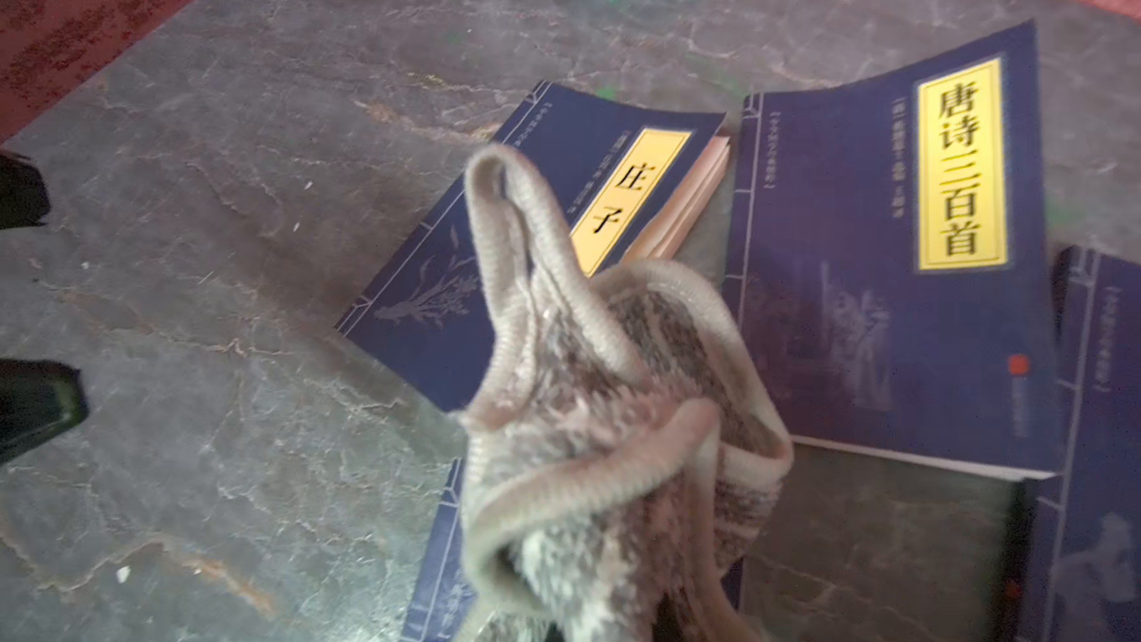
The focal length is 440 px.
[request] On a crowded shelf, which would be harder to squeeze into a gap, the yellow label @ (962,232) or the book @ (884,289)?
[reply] The book.
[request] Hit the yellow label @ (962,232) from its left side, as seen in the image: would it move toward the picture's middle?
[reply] No.
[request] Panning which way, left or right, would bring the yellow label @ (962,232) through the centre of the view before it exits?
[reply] Right.
